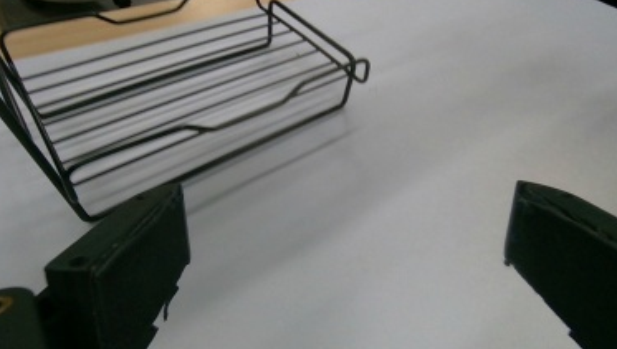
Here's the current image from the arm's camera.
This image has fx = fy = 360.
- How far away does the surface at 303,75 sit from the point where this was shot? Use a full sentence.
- The camera is separated from the surface at 303,75 by 31.8 cm.
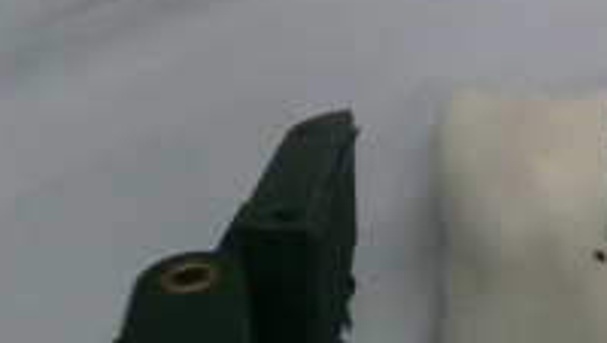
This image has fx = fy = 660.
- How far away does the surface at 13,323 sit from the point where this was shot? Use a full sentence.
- The camera is separated from the surface at 13,323 by 14.1 cm.
